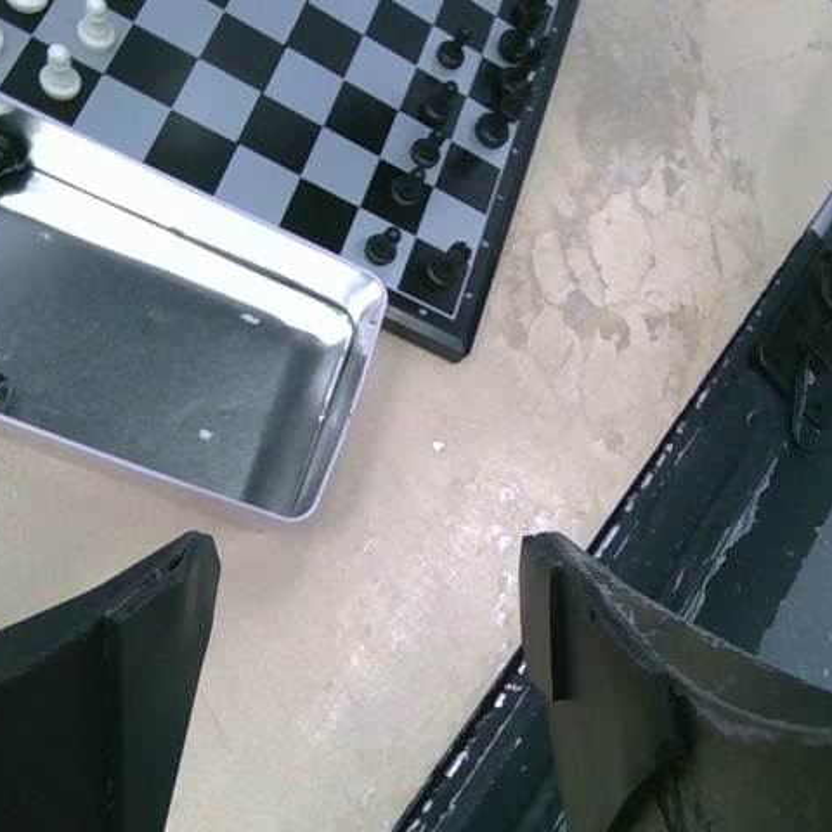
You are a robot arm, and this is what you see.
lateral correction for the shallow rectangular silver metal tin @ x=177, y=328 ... Left
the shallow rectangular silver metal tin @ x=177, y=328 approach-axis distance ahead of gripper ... 0.174 m
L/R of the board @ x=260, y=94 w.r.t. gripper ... Left
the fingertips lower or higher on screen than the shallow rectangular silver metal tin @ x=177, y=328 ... Lower
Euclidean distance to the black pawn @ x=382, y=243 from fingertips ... 0.231 m
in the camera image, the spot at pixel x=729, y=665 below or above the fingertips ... Below
